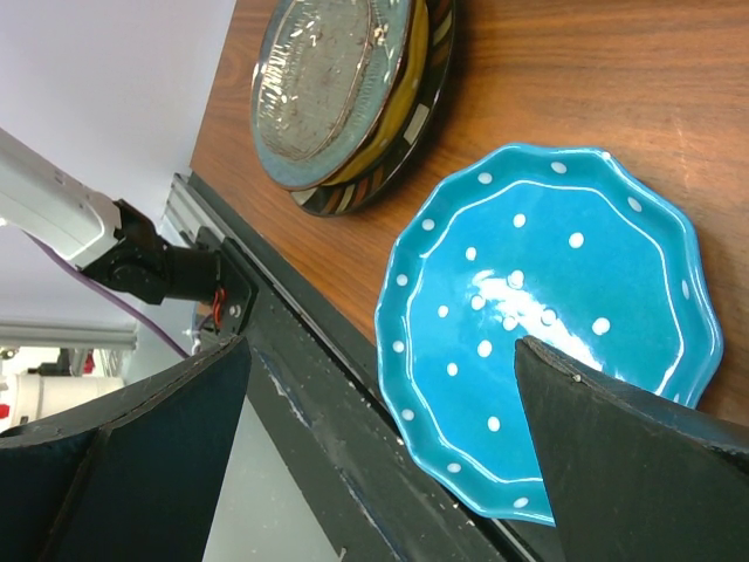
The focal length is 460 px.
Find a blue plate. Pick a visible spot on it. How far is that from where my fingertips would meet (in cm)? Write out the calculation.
Where the fingertips would meet: pixel (379, 343), depth ≈ 14.9 cm
Blue plate: pixel (542, 242), depth ≈ 24.8 cm
Forward = object depth − fingertip depth = 24.8 − 14.9 = 9.9 cm
Right of the fingertips ≈ 8.7 cm
Down from the fingertips ≈ -4.2 cm
Total distance = √(forward² + right² + down²) = √(9.9² + 8.7² + (-4.2)²) = 13.8 cm
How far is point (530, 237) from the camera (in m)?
0.253
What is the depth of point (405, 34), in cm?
28.8
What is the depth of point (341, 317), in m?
0.390
